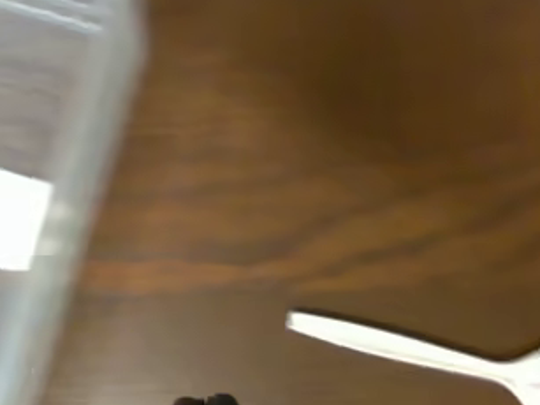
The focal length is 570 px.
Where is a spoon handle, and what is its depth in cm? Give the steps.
Location: (354, 337)
Edge pixels: (287, 319), (500, 373)
Apparent span = √((500 - 287)² + (373 - 319)²) = 220 px
Actual span ≈ 10.4 cm
Depth = focal length · actual span / apparent span = 570 · 10.4 / 220 = 26.9 cm
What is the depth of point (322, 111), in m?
0.280
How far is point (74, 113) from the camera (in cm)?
28.6
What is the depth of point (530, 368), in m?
0.269
